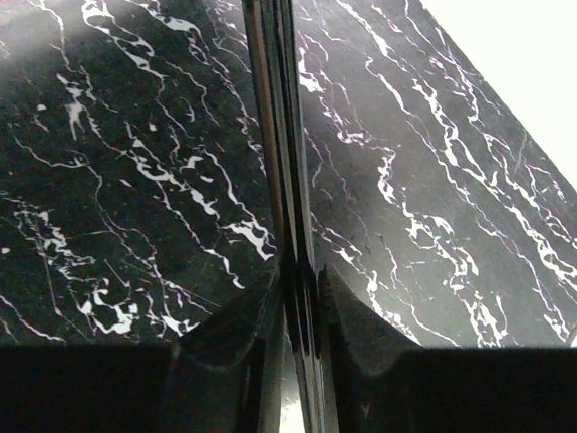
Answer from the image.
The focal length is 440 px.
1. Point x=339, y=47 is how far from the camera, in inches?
19.9 in
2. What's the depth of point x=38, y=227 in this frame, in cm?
34.8 cm
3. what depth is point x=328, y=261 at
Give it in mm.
416 mm
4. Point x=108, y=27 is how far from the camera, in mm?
421 mm
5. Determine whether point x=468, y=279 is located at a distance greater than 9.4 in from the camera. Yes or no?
yes
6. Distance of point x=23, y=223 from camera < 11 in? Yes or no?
no
